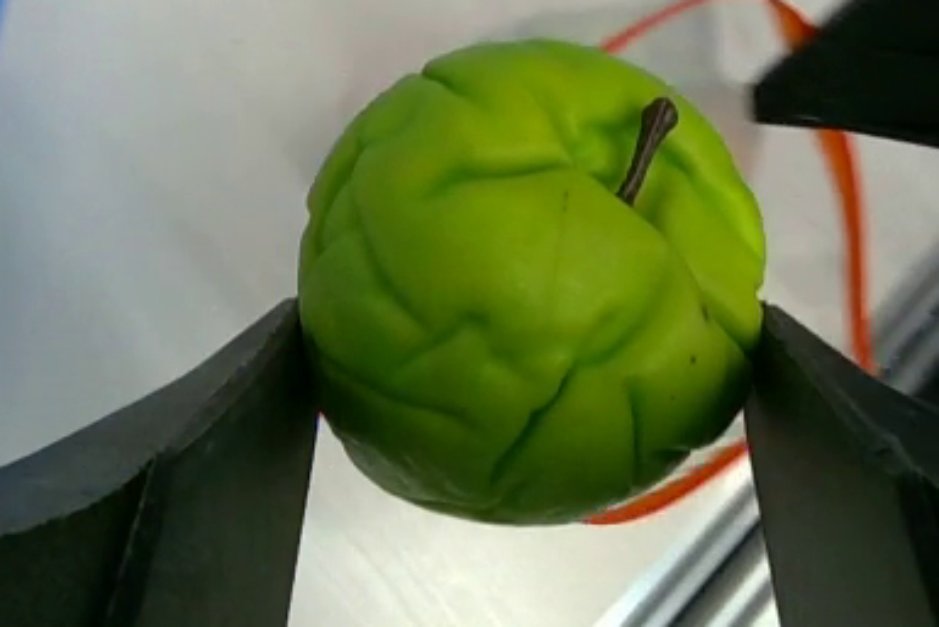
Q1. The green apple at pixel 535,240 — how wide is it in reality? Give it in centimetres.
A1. approximately 6.2 cm

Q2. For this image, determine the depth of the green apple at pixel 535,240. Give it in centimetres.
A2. approximately 11.3 cm

